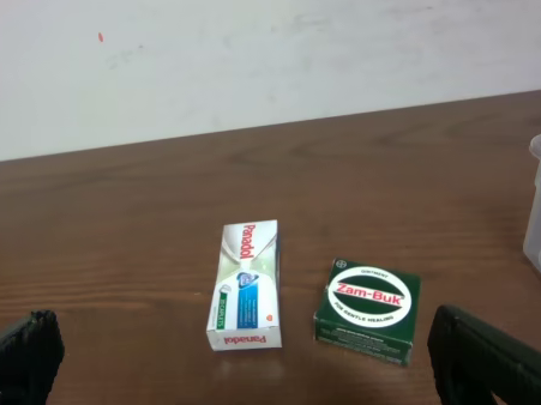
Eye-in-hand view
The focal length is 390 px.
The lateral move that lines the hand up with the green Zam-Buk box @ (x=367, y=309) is nine centimetres to the right.
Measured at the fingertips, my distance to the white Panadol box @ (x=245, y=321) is eighteen centimetres.
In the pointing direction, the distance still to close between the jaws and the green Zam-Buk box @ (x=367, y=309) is thirteen centimetres.
